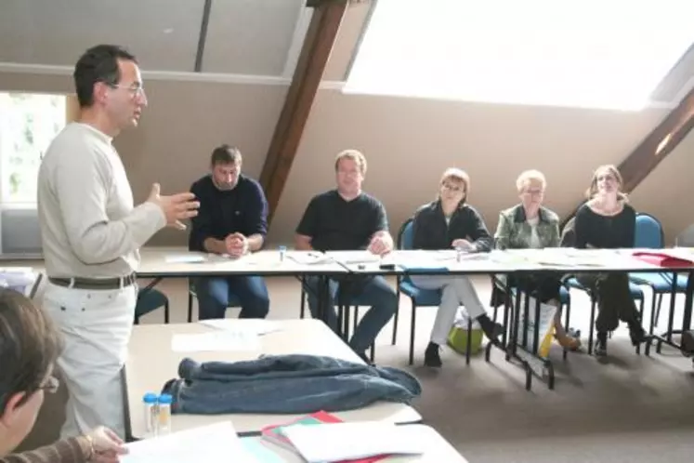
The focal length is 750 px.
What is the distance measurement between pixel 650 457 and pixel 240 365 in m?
2.02

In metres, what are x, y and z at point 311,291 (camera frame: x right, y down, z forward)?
(-0.19, 0.31, 3.93)

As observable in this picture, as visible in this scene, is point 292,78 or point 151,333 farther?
point 292,78

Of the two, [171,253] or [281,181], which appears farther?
[281,181]

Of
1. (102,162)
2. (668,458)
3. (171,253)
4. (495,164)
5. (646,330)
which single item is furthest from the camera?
(495,164)

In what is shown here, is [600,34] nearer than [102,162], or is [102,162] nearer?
[102,162]

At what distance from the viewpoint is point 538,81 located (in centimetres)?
562

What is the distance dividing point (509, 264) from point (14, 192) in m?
4.07

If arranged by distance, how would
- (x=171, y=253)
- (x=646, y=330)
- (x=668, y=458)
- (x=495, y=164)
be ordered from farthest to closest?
(x=495, y=164) > (x=646, y=330) > (x=171, y=253) > (x=668, y=458)

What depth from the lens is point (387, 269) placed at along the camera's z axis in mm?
3582

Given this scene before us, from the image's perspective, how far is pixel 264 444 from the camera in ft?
5.16

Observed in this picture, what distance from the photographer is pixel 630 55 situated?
5629 millimetres

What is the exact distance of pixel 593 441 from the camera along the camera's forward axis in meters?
3.21

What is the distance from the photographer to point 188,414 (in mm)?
1715

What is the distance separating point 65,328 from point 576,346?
323 cm

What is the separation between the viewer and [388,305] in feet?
13.0

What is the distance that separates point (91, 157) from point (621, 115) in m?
4.89

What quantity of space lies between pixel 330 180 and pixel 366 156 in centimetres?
35

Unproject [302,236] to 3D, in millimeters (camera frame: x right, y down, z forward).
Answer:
(-253, 29, 4242)

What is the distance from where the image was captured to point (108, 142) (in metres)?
2.15

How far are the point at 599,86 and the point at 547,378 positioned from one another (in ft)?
9.26

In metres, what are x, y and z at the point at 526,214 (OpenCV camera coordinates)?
(1.08, -0.10, 4.50)

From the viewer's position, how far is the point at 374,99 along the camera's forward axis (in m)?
5.32
